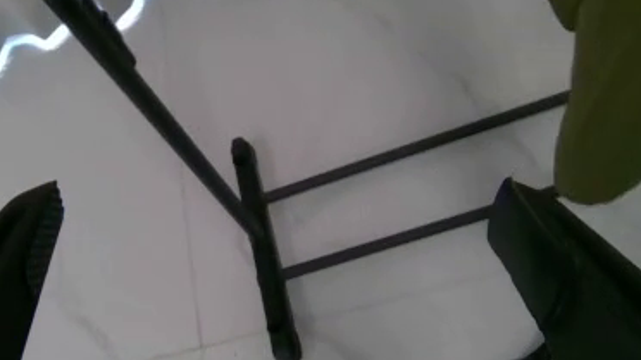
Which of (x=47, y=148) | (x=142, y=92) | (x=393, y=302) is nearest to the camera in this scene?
(x=142, y=92)

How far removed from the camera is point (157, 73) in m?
1.15

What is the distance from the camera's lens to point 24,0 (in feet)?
3.87

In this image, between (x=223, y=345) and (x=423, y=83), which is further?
(x=423, y=83)

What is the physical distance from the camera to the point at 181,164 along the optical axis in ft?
3.35

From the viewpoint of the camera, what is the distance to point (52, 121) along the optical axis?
1.15 meters

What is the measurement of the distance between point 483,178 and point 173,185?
528 mm

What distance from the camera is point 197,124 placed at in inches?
41.70

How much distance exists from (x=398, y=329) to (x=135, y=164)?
583mm

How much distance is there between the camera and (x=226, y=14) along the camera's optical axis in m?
1.18

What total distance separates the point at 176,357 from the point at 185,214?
25.4cm

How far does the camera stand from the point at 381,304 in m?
0.83

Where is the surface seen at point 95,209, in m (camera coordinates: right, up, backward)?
(-0.435, -0.056, -1.022)

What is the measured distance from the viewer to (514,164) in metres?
0.89

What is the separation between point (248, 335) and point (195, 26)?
0.68 m

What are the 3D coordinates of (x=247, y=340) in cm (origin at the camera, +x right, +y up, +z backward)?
(-11.4, -24.9, -84.3)

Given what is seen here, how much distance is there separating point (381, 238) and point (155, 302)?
15.26 inches

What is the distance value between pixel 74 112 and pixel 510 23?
862 mm

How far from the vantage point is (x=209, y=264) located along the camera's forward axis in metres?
0.92

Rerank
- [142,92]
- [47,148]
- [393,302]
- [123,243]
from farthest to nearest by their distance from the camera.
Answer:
[47,148] → [123,243] → [393,302] → [142,92]

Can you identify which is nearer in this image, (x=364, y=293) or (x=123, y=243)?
(x=364, y=293)

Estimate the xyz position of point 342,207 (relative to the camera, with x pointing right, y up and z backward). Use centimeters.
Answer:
(3.1, -4.6, -91.7)
